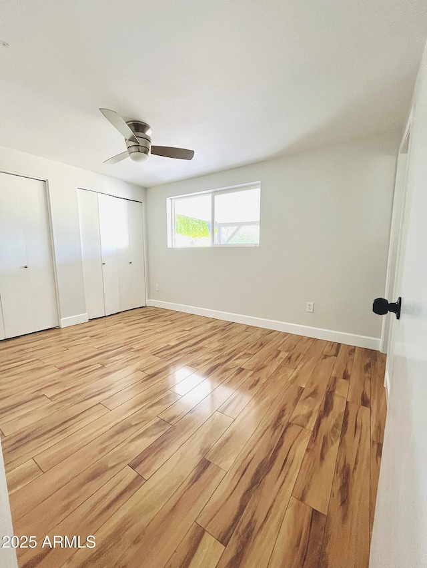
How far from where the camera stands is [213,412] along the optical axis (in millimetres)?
1485

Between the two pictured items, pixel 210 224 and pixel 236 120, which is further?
pixel 210 224

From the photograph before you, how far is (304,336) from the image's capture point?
9.21 feet

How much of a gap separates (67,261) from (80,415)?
248 centimetres

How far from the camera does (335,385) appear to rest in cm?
178

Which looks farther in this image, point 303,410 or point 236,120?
point 236,120

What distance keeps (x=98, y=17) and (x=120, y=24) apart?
0.34ft

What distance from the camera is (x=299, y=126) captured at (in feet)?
6.91

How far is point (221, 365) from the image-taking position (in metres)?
2.11

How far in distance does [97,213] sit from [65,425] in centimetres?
312

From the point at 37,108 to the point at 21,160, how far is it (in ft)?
4.09

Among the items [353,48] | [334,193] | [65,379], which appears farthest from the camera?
[334,193]

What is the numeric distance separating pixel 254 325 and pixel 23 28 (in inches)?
129

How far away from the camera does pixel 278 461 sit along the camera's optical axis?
1.13m

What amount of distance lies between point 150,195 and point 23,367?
3.28 m

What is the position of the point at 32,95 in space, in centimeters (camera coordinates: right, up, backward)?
(-138, 144, -168)

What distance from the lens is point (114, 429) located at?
1340mm

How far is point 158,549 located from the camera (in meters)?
0.80

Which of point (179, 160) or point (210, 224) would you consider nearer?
point (179, 160)

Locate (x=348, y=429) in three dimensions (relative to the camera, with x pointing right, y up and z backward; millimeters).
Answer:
(818, -884, -1337)

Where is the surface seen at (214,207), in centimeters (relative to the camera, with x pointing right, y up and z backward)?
(2, 121, -349)

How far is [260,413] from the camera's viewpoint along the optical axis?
1.48m

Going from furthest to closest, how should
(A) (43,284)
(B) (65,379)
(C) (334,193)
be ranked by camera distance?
(A) (43,284) > (C) (334,193) > (B) (65,379)
